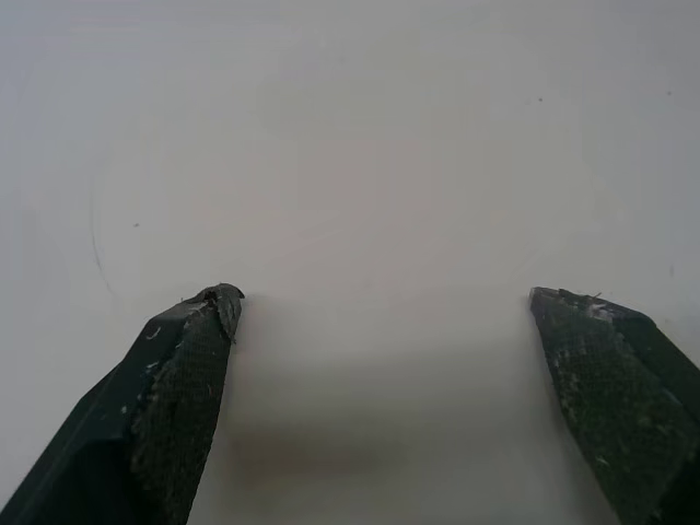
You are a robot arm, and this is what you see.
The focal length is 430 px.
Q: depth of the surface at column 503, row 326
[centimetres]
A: 10.1cm.
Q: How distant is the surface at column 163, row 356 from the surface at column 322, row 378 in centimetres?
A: 4.1cm.
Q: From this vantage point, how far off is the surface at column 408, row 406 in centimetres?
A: 9.6cm.
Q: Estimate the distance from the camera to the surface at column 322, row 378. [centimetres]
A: 9.9cm.
